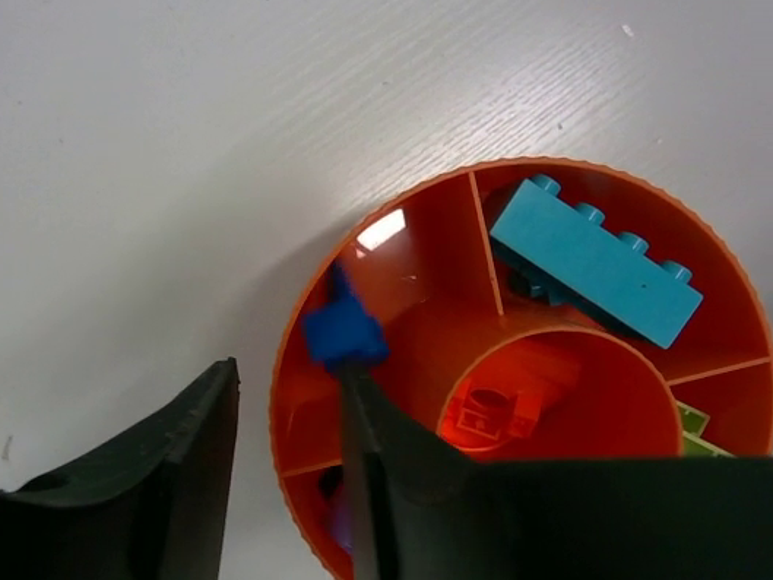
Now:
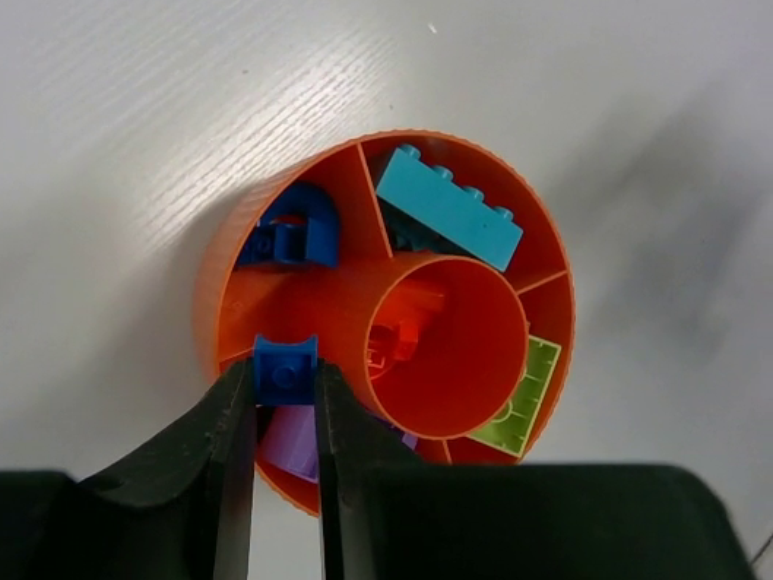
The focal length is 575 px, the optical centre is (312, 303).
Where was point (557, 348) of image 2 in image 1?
hidden
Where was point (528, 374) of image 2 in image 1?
hidden
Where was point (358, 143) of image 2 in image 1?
[471, 172]
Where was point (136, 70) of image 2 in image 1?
[269, 82]
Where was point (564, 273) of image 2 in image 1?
[765, 362]
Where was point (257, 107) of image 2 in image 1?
[395, 122]
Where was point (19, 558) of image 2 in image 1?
on the gripper
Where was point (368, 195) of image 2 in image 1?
[479, 234]
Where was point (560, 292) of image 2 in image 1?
[756, 387]
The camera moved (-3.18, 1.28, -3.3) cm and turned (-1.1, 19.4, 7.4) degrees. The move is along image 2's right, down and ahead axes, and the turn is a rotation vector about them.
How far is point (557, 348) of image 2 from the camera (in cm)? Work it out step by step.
Same point in image 1: hidden, so can't triangulate
Depth ≈ 22.8 cm
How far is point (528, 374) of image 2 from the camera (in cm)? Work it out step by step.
Same point in image 1: hidden, so can't triangulate
Depth ≈ 23.0 cm
